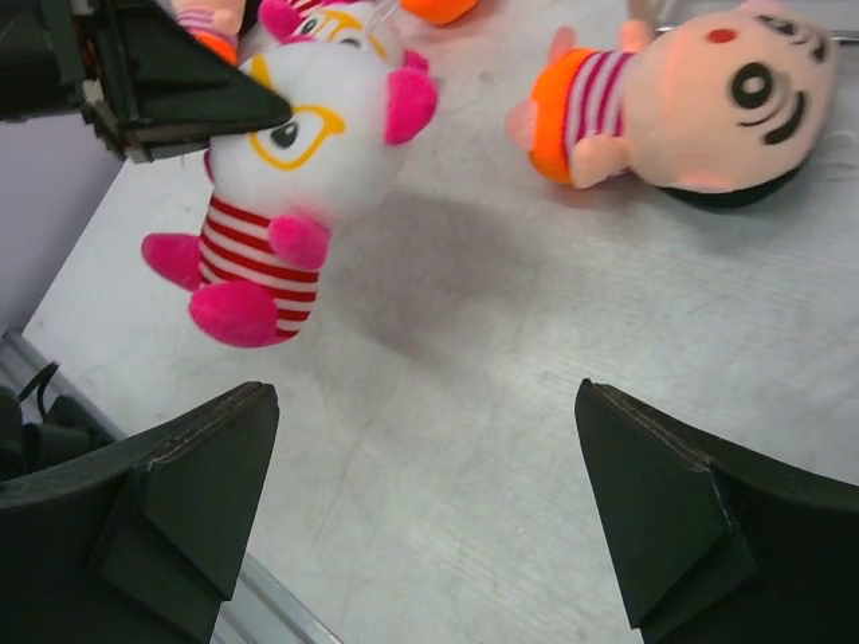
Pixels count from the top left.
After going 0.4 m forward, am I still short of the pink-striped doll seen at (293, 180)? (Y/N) N.
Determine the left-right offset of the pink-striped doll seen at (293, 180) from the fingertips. Close to 0.065 m left.
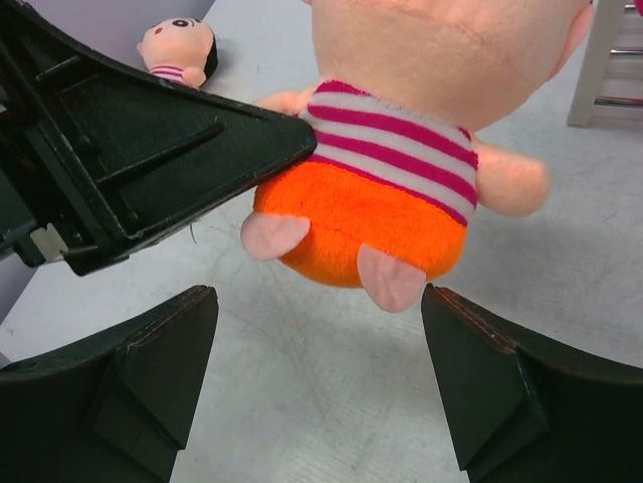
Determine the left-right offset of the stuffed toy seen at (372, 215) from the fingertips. Close to 0.022 m right.
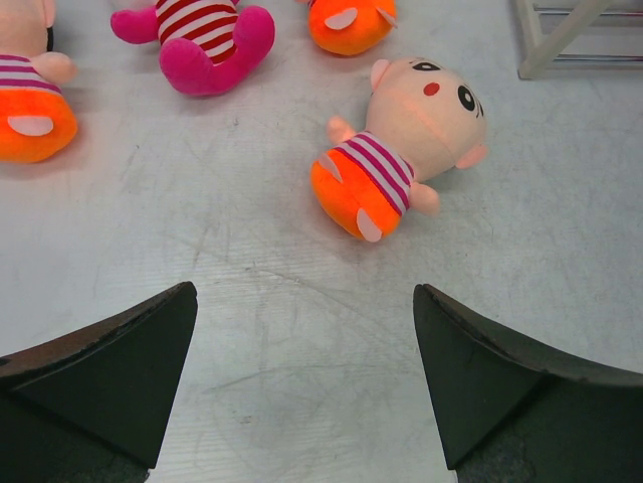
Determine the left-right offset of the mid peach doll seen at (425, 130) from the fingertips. Close to 0.087 m right.
